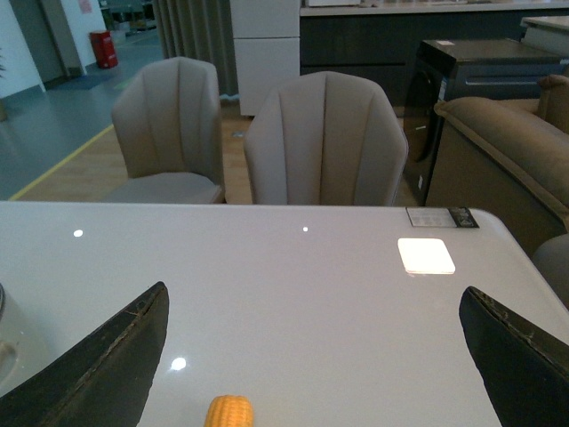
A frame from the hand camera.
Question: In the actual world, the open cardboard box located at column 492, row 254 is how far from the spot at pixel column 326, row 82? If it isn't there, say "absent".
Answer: absent

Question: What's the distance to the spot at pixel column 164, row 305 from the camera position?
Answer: 9.7cm

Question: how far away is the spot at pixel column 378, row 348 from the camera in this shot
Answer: 49.8cm

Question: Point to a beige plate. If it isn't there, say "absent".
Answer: absent

